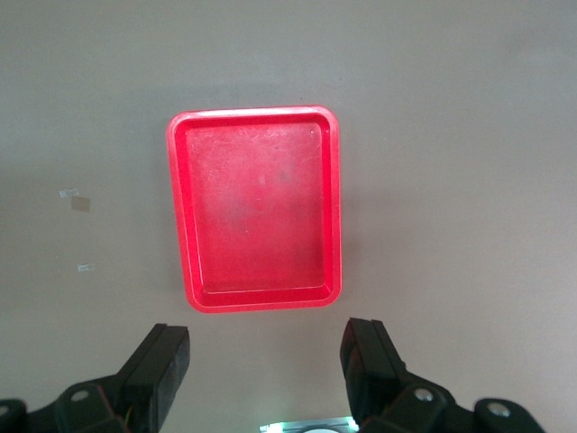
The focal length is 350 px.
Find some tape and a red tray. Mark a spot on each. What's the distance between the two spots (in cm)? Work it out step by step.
Tape: pixel (65, 193), depth: about 57.2 cm
Red tray: pixel (255, 170), depth: about 57.2 cm
Gap across the image: about 31.7 cm
Depth gap = 57.2 - 57.2 = 0.0 cm
Straight-line distance = sqrt(gap across the image^2 + depth gap^2) = sqrt(31.7^2 + 0.0^2) = 31.7 cm
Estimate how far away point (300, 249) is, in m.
0.605
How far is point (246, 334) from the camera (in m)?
0.639
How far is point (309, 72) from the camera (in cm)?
54.1
